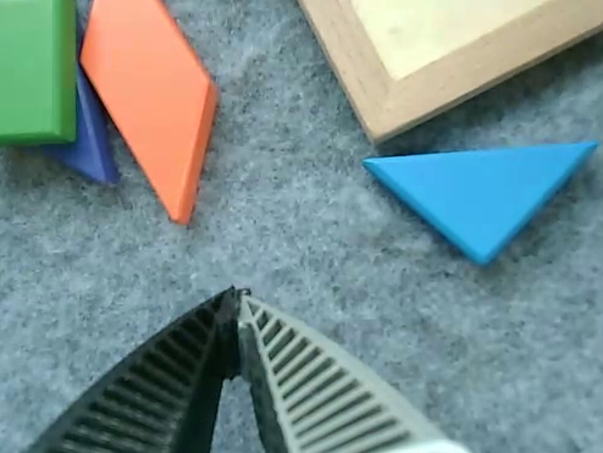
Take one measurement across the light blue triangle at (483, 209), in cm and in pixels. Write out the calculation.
True size ≈ 2.3 cm
Endpoints: (479, 149), (488, 262)
Size in pixels = √((488 − 479)² + (262 − 149)²) = 113 px
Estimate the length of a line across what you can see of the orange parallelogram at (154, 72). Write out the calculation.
True size ≈ 2.5 cm
Endpoints: (103, 104), (193, 50)
Size in pixels = √((193 − 103)² + (104 − 50)²) = 105 px
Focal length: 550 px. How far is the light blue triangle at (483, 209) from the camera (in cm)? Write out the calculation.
Distance from the camera = focal length × true size / size in pixels = 550 × 2.3 / 113 = 11.2 cm
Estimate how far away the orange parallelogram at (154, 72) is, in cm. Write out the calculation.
Distance from the camera = focal length × true size / size in pixels = 550 × 2.5 / 105 = 13.1 cm
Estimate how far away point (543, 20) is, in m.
0.12
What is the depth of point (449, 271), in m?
0.12
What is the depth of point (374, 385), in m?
0.09
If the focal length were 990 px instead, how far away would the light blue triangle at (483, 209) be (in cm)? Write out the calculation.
Distance from the camera = focal length × true size / size in pixels = 990 × 2.3 / 113 = 20.2 cm
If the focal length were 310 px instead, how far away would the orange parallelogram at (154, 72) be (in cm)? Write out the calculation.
Distance from the camera = focal length × true size / size in pixels = 310 × 2.5 / 105 = 7.4 cm
